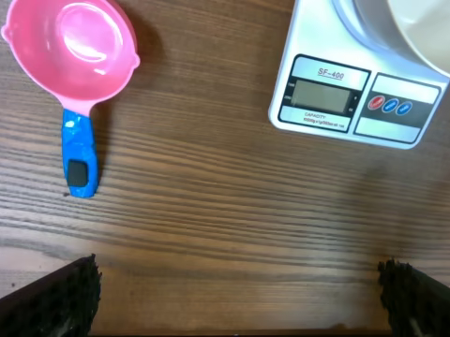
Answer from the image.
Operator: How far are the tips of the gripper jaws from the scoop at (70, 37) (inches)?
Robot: 8.4
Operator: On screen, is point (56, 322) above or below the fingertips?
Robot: below
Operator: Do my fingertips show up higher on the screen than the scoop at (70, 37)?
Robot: no
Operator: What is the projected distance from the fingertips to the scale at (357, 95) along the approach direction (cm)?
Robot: 18.7
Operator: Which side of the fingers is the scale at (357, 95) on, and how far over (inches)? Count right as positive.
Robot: 3.7
